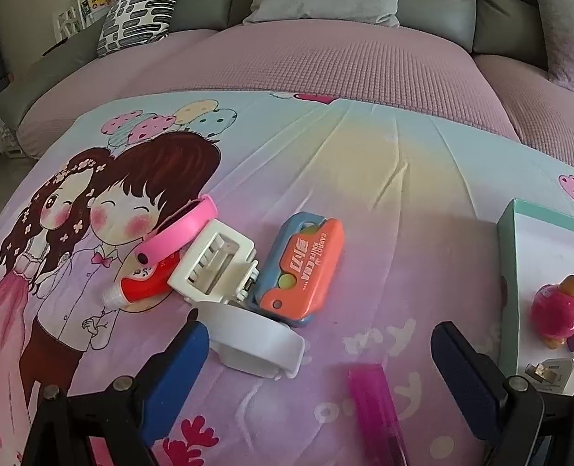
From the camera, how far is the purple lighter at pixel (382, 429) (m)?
The camera is 0.114m from the purple lighter at pixel (382, 429).
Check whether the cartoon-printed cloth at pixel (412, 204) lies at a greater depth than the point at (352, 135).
no
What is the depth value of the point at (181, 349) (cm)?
The depth is 8.9cm.
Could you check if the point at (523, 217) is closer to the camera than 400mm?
yes
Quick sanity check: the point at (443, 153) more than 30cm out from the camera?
no
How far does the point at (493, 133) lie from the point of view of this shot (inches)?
Estimated at 11.8in.
